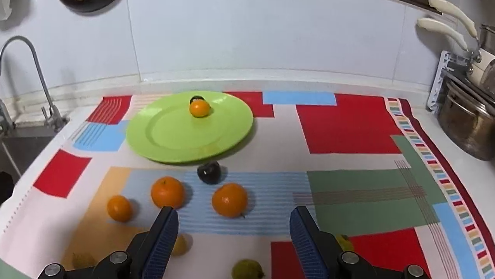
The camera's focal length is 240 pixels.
What width must the gripper clear to close on the small orange fruit at pixel x=229, y=201? Reply in plain English. Answer: Somewhere near 1.5 inches.
Depth reading at the dark fruit at pixel x=210, y=173? Reply in plain English. Answer: Around 11.6 inches.
From the camera's point of view, which is nearer: the green fruit at pixel x=248, y=272 or the small orange fruit at pixel x=229, y=201? Reply in plain English. Answer: The green fruit is nearer the lens.
